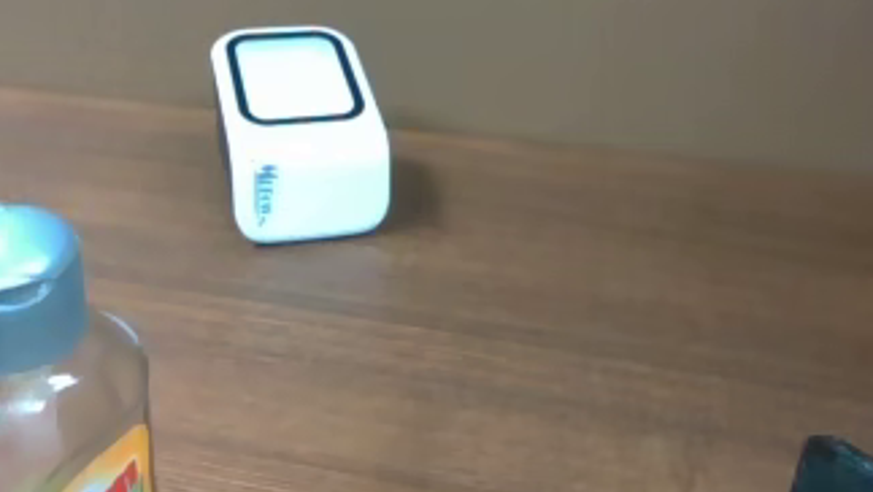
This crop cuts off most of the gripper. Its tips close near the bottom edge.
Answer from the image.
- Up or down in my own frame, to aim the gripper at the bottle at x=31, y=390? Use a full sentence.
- In the gripper frame, pointing straight at the bottle at x=31, y=390 requires the gripper to move down.
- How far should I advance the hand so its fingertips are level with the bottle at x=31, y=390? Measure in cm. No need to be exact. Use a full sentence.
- In the pointing direction, the distance still to close between the jaws and the bottle at x=31, y=390 is 8 centimetres.
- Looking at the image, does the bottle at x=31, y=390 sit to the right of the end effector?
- nope
